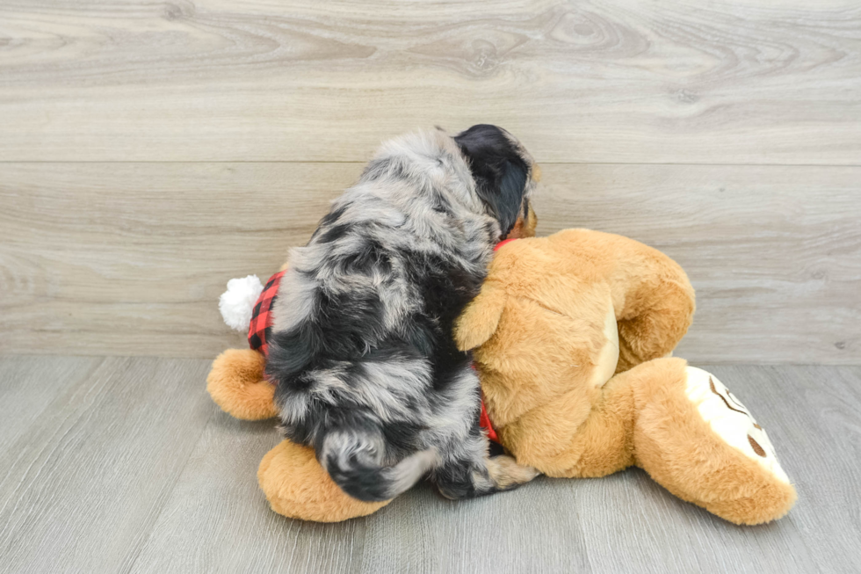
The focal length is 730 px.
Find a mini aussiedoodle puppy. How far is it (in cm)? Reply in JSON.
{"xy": [401, 317], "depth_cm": 46.2}
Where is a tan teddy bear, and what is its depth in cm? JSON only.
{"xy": [568, 383], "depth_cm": 49.7}
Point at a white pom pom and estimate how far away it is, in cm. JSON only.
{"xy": [240, 301], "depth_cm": 62.0}
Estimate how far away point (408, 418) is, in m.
0.455
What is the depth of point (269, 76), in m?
0.603
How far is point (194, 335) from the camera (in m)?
0.702
